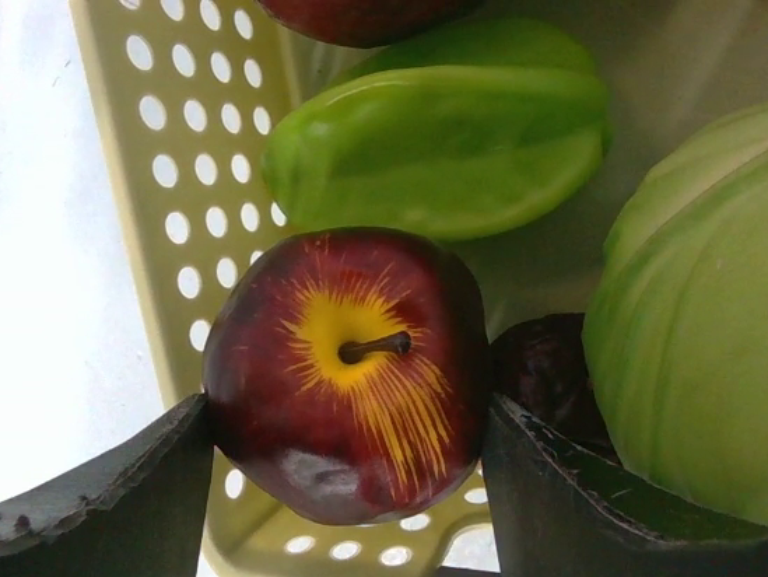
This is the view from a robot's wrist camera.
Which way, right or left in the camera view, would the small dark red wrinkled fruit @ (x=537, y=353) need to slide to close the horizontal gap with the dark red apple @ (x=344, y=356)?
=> left
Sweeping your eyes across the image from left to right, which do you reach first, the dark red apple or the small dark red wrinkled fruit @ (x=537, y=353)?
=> the dark red apple
